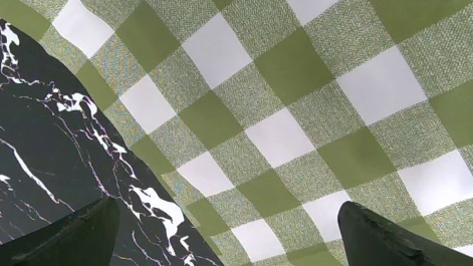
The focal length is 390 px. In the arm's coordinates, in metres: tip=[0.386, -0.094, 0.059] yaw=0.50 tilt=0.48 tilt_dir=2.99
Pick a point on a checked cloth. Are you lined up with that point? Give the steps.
Checked cloth: pixel (293, 65)
Where the gripper would land: (267, 150)
Gap right in the image ≈ 0.009 m
Gap up in the image ≈ 0.043 m
Image right, in the arm's axes = (cos(yaw), sin(yaw)) = (cos(0.50), sin(0.50)) = (0.878, 0.479)
Image up, in the arm's axes = (-sin(yaw), cos(yaw)) = (-0.479, 0.878)
Move = gap right × image right + gap up × image up = 0.009 × (0.878, 0.479) + 0.043 × (-0.479, 0.878) = (-0.013, 0.042) m
Target = tip + move = (0.386, -0.094) + (-0.013, 0.042) = (0.373, -0.052) m
Length of the move = √((-0.013)² + 0.042²) = 0.044 m
Lined up (within 0.02 m)? 0.044 ≥ 0.02, so no
